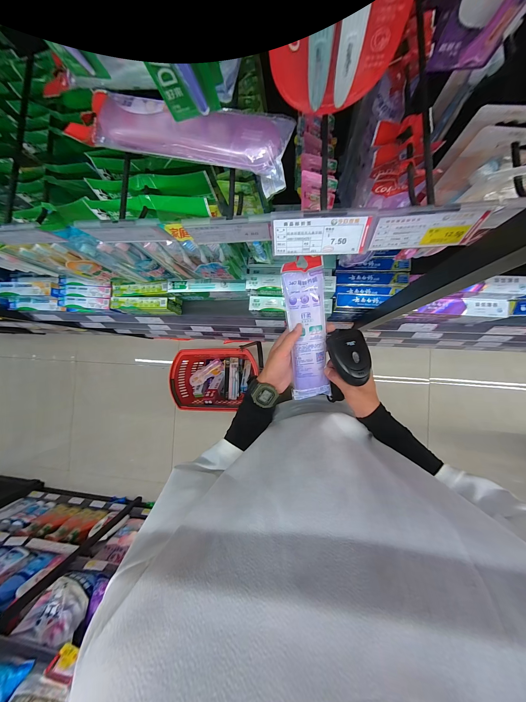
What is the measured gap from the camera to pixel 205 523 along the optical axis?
0.25 meters

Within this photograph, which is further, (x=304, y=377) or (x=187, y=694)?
(x=304, y=377)

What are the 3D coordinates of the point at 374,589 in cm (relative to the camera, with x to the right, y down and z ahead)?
(7.9, 16.9, 16.4)

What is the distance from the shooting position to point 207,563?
206 mm

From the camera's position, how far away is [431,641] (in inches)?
5.50

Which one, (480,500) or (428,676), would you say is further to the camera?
(480,500)

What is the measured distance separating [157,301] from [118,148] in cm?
45.8

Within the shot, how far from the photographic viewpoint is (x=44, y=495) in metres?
1.48

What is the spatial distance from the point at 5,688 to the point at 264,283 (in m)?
1.39

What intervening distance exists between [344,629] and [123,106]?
49.1cm

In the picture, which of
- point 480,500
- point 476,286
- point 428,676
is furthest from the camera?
point 476,286

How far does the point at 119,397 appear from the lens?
6.430ft

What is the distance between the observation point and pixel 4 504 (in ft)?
4.67

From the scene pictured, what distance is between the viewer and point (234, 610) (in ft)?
0.55

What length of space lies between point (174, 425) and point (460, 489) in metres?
1.51

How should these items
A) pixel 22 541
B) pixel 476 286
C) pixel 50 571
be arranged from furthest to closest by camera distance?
1. pixel 22 541
2. pixel 50 571
3. pixel 476 286

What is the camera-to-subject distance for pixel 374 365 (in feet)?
5.47

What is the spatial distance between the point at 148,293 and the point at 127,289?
66 millimetres

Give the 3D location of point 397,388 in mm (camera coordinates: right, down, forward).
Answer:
(824, 228, 1412)

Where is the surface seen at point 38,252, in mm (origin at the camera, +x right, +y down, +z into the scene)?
(-441, -193, 453)

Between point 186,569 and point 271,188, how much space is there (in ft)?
1.22

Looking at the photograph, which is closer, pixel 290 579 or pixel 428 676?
pixel 428 676

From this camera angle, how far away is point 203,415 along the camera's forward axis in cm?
158.5
